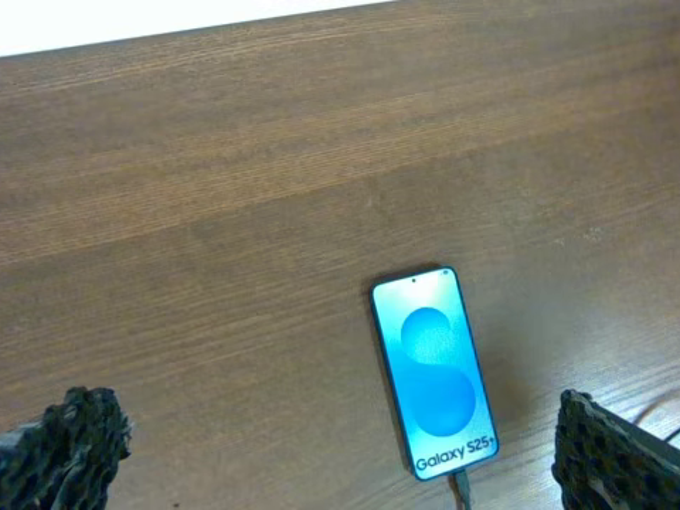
Query: For this photo, is point (468, 335) or point (19, 217) closer to the camera? Tell me briefly.
Result: Measured from the camera, the closer of point (468, 335) and point (19, 217) is point (19, 217).
Query: I'd like the distance from the camera to point (496, 483). Tell me briefly.
Result: Along the camera's viewing axis, point (496, 483) is 37.3 centimetres out.
Query: 70 centimetres — is point (191, 36) closer than that to the camera?
Result: Yes.
Query: Give the depth of point (339, 82) relative to the camera. Tell me briefly.
Result: Point (339, 82) is at a depth of 38.7 centimetres.
Query: Depth check: is point (473, 44) in front of point (223, 128) from the camera's point of view?
Result: No.
Query: How far from point (496, 483) is point (223, 128)? Tell me briefly.
Result: Measured in 3D, the distance from point (223, 128) to point (496, 483) is 36.2 centimetres.
